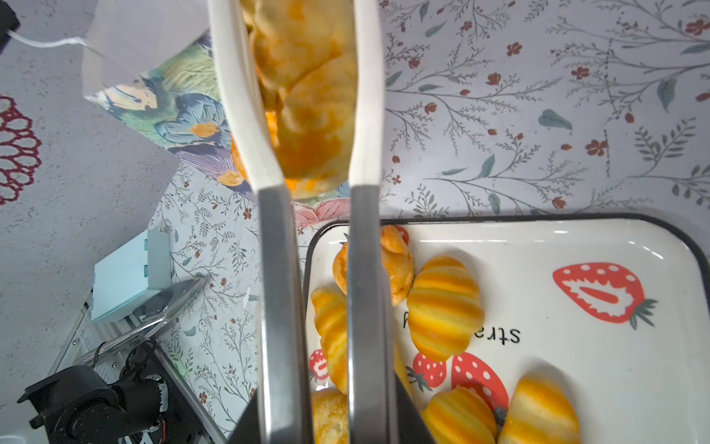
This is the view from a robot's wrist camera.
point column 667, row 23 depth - 12.0 in
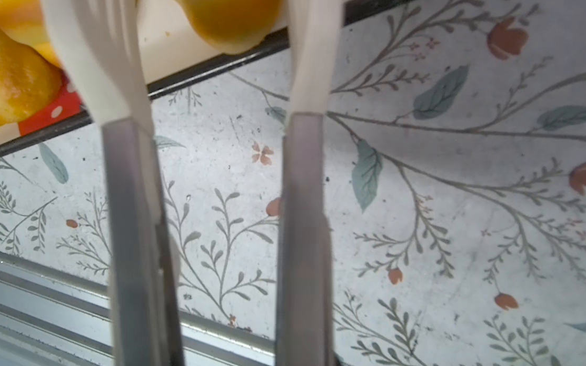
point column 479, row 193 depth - 6.2 in
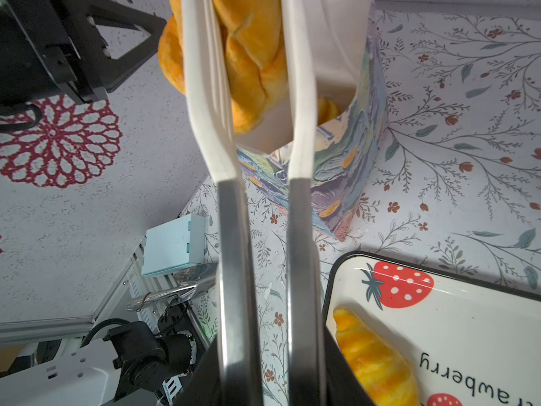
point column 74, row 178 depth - 18.3 in
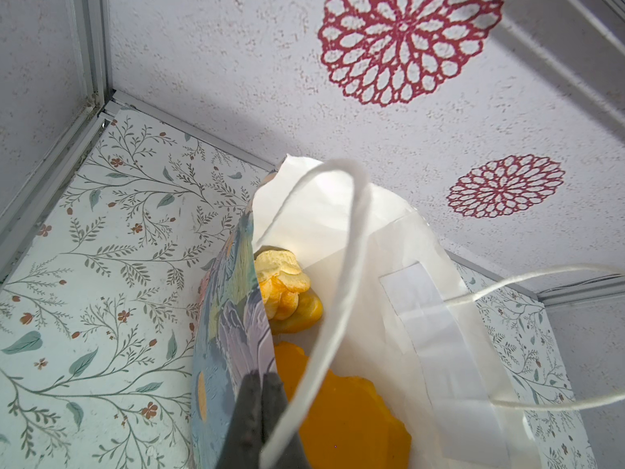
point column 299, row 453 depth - 2.5 in
